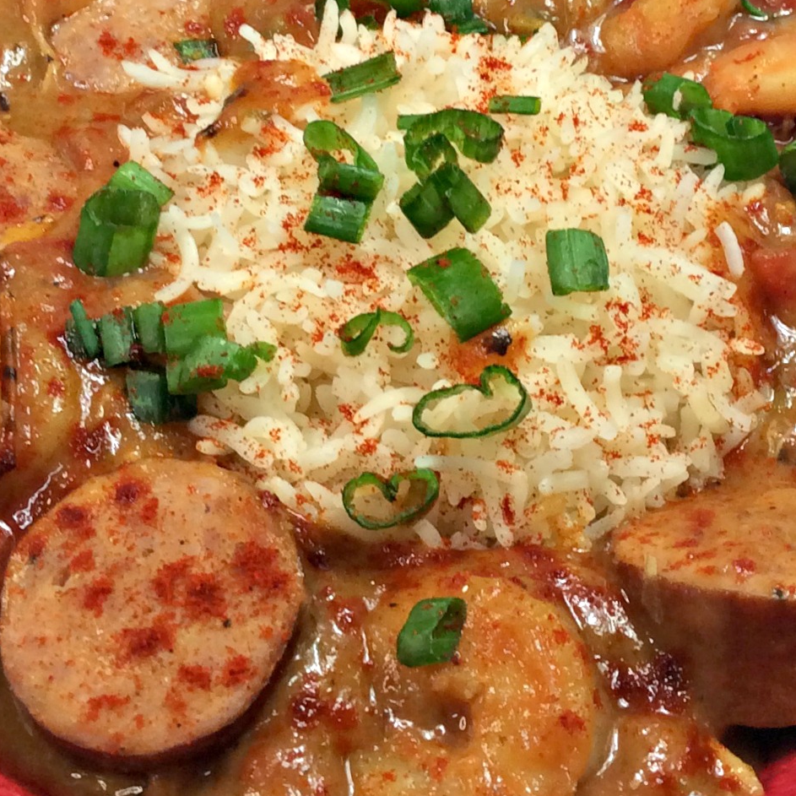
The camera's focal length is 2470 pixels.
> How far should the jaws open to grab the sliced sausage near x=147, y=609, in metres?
0.034 meters
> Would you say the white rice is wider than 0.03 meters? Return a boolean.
true
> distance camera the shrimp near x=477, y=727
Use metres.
0.296 meters
